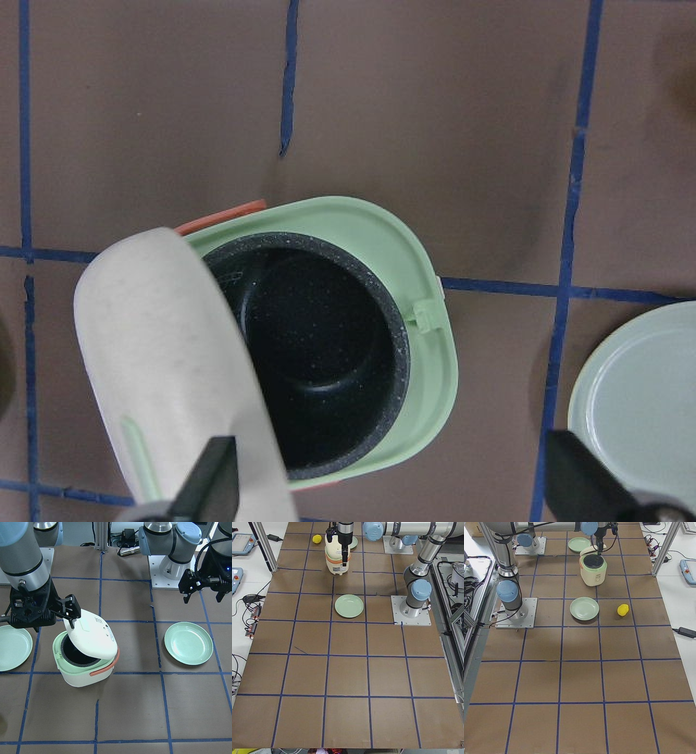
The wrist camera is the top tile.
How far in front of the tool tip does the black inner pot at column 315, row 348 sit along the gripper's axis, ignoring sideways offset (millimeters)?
226
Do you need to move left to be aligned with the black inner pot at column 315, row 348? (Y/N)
Y
